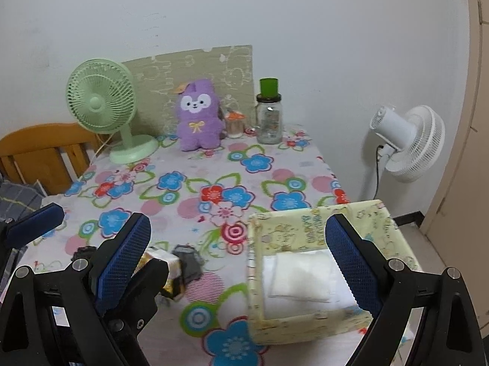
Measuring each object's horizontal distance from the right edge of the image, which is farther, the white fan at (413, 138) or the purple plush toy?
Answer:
The purple plush toy
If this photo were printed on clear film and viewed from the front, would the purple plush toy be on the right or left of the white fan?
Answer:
Left
